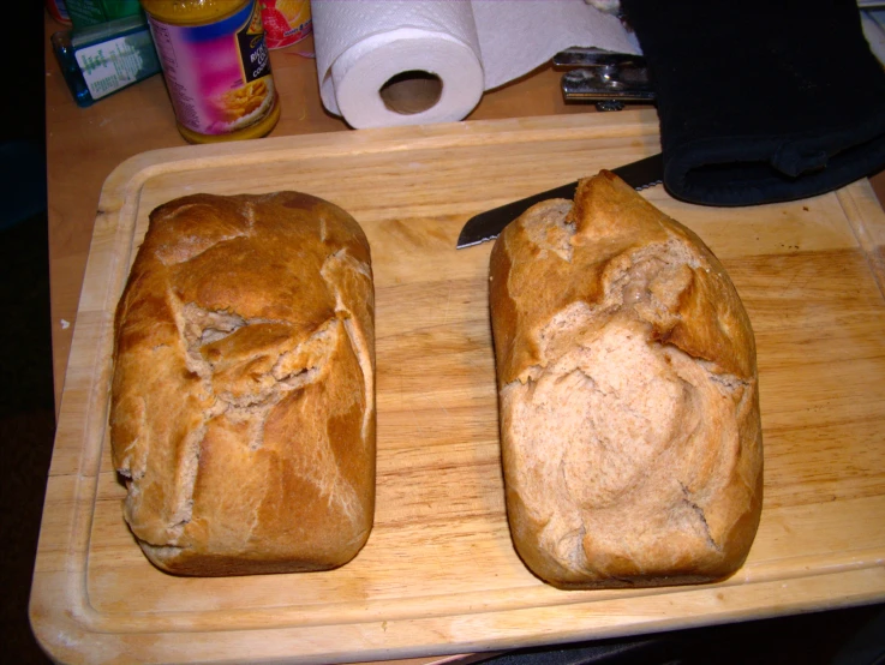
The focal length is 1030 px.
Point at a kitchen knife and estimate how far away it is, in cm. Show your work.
Pixel: (513, 210)
Edge pixels: (458, 237), (662, 162)
Apparent size = √((662 - 458)² + (237 - 162)²) = 217 px
Actual size ≈ 13.0 cm
Distance from the camera = focal length · actual size / apparent size = 1030 · 13.0 / 217 = 61.7 cm
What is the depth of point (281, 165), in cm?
63.6
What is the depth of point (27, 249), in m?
0.897
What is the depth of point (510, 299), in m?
0.548
